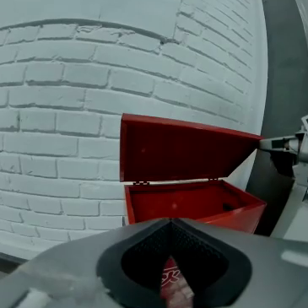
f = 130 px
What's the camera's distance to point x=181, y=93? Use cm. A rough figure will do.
35
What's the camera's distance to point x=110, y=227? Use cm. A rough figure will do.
40
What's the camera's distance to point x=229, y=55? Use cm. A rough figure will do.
36
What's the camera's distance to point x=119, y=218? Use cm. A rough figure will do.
40
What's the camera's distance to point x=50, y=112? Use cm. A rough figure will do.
27
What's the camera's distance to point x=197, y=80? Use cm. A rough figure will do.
36
